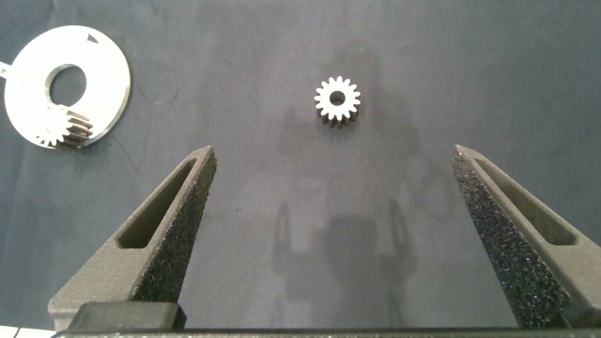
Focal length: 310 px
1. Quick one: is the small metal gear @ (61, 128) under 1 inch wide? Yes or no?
no
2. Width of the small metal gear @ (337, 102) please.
1.6 inches
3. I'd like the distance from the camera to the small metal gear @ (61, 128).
11.5 inches
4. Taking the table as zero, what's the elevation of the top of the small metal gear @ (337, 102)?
1.0 inches
